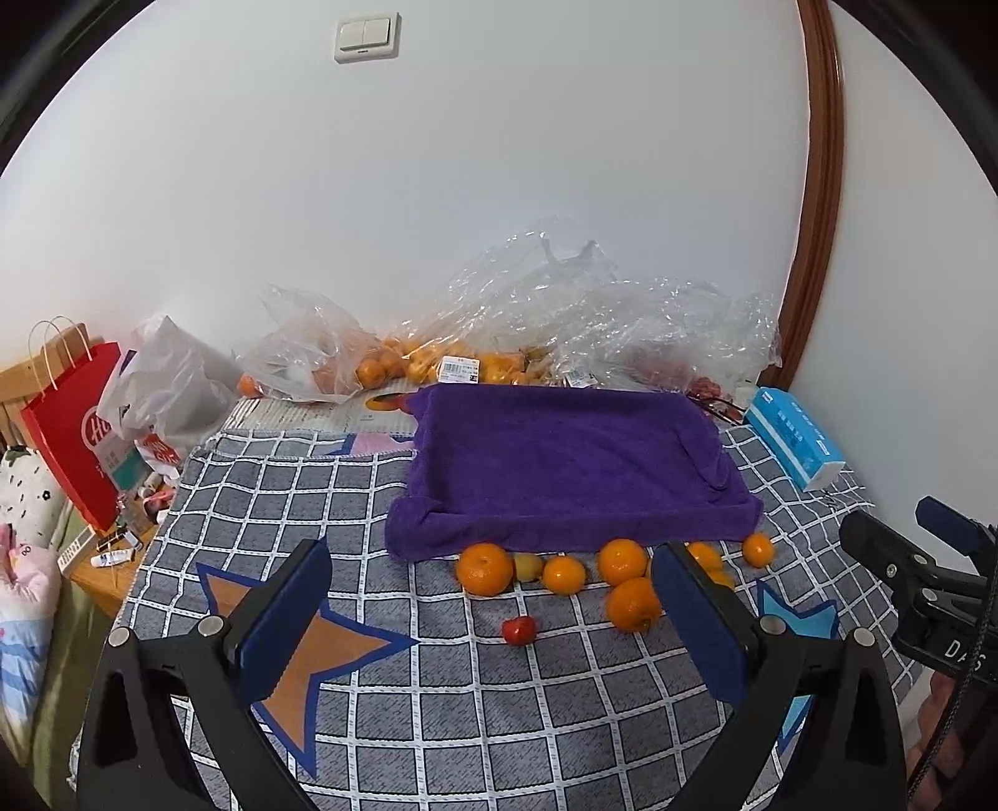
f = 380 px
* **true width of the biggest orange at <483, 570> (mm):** 41
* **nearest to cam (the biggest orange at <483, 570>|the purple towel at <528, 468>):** biggest orange
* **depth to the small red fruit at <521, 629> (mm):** 237
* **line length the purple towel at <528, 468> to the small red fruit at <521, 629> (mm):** 182
